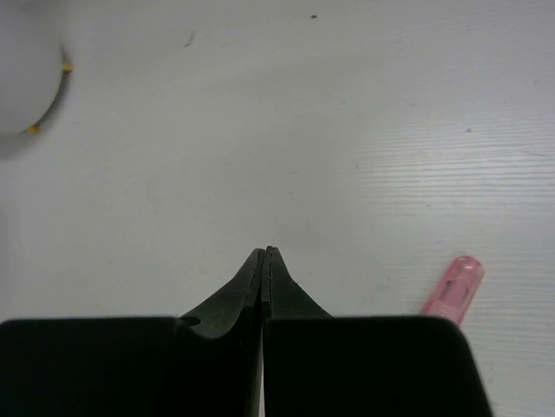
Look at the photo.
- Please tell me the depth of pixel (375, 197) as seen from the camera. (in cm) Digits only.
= 27.5
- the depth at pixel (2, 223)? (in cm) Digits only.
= 42.2
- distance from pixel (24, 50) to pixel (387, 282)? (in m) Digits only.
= 0.428
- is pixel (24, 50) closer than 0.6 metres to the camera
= Yes
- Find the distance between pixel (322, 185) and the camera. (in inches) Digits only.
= 11.5
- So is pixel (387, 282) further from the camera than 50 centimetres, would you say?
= No
